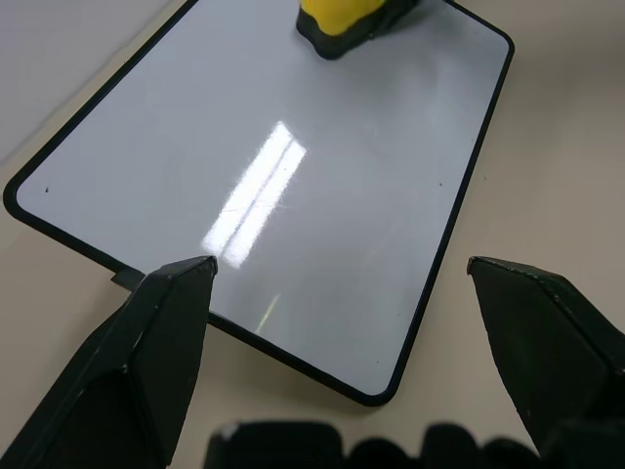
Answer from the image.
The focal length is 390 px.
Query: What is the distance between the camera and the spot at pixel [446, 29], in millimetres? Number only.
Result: 267
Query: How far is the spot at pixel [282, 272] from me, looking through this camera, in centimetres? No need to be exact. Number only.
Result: 18
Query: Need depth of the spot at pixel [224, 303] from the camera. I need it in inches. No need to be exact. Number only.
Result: 7
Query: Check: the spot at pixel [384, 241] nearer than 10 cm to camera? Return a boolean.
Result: False
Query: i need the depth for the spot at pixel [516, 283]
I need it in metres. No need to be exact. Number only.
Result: 0.08
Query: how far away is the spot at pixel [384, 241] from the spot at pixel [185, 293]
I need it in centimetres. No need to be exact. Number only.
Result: 14
